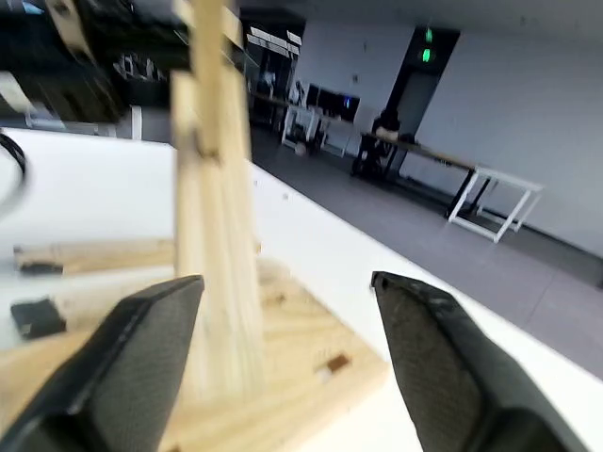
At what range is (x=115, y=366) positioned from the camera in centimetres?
5.6

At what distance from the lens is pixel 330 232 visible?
1.681 ft

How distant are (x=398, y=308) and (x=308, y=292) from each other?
0.772ft

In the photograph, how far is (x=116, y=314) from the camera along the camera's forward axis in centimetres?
6.6

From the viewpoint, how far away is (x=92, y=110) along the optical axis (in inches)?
6.82

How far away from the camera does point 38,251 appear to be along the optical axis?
0.28m

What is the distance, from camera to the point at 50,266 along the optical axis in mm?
267

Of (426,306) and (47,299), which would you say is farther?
(47,299)

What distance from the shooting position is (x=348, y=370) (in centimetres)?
23.8

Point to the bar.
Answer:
(215, 188)

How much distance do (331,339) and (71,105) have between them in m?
0.26

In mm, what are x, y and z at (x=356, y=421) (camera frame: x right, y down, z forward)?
(44, 134, 220)

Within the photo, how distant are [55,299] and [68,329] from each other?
39 mm

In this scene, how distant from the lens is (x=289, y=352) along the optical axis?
23.8 centimetres

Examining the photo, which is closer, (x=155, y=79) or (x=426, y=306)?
(x=426, y=306)

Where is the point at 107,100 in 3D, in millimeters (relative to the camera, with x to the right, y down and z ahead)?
(-115, -89, 172)

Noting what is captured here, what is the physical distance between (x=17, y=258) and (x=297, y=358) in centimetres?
28.0

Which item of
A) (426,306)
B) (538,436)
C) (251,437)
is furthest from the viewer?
(251,437)
